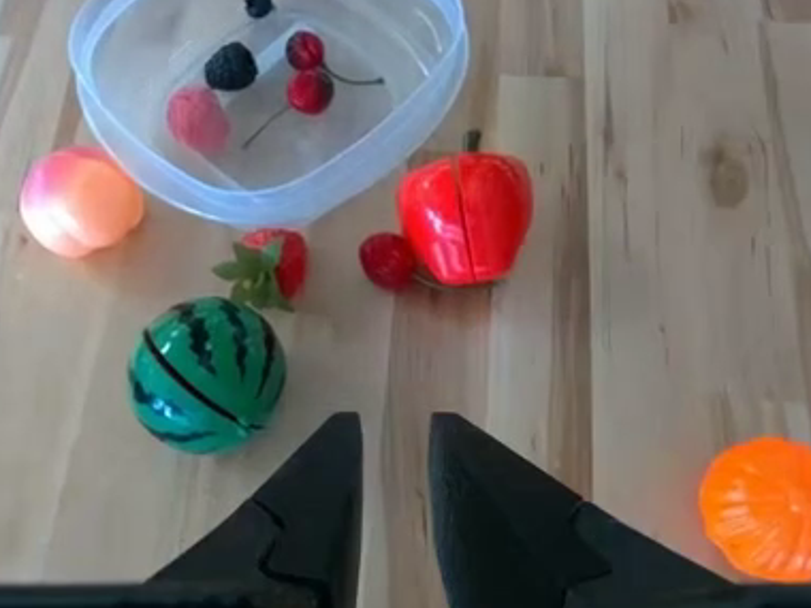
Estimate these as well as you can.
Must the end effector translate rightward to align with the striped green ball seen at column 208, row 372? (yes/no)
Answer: no
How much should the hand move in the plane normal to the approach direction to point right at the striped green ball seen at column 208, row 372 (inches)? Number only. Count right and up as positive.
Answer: [-2.4, -1.8]
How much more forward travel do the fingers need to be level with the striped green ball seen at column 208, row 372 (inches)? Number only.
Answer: 5.3
